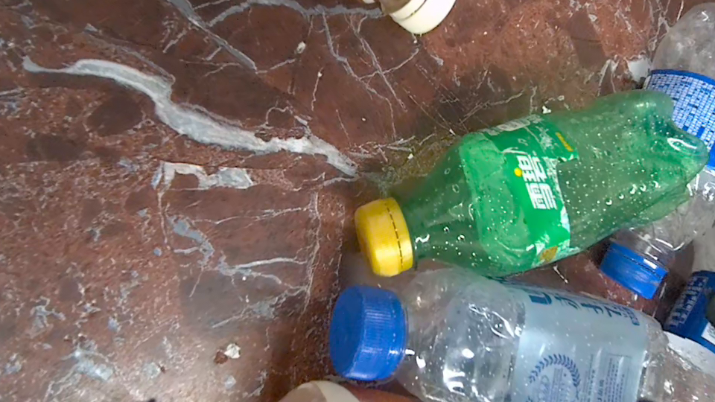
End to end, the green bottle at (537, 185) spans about 0.16 m.
